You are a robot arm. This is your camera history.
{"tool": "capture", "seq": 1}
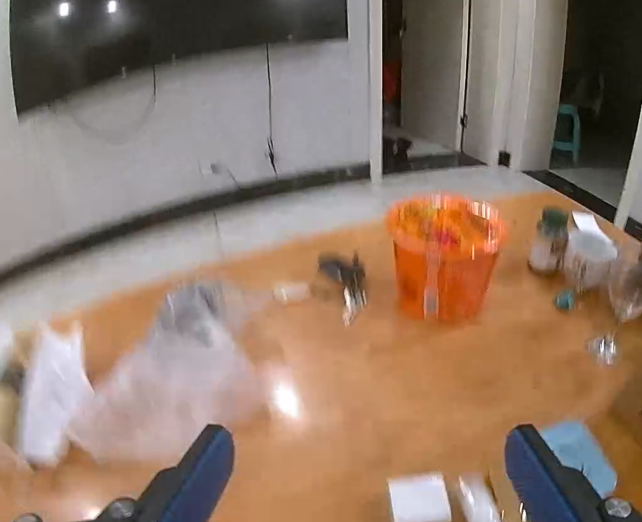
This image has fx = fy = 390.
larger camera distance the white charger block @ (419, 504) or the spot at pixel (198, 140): the spot at pixel (198, 140)
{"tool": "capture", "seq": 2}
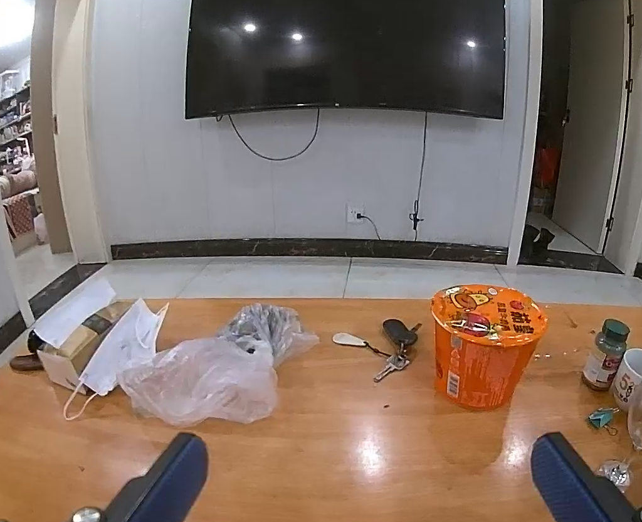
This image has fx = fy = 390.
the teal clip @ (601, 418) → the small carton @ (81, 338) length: 69.6 centimetres
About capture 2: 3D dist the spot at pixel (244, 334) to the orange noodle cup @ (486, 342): 30.5 centimetres
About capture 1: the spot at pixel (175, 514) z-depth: 6.8 centimetres
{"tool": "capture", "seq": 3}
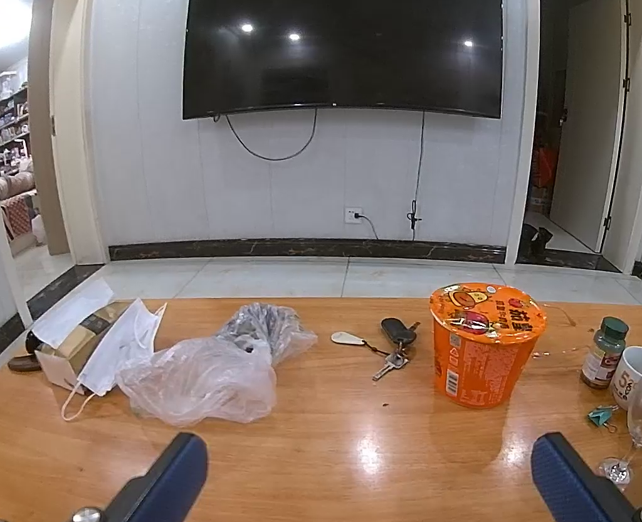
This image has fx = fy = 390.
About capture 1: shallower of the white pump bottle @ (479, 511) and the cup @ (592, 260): the white pump bottle
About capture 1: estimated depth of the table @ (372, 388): 36.0 centimetres
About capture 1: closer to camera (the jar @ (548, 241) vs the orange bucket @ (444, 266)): the orange bucket
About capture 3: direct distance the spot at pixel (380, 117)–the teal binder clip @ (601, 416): 174.3 centimetres
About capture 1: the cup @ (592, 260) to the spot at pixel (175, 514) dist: 53.5 centimetres
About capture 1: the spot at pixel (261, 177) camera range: 198.8 centimetres
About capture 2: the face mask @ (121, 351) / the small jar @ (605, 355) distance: 66.9 centimetres
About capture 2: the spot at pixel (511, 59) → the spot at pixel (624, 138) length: 109.1 centimetres
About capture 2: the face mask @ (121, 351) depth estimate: 49.6 centimetres
